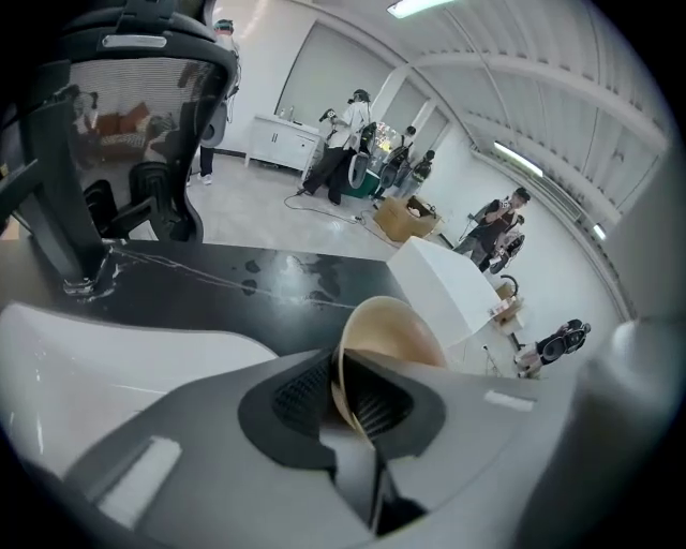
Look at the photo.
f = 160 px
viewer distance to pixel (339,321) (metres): 0.178
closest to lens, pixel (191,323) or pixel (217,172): pixel (191,323)
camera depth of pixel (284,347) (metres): 0.137
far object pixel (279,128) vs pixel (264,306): pixel (279,128)
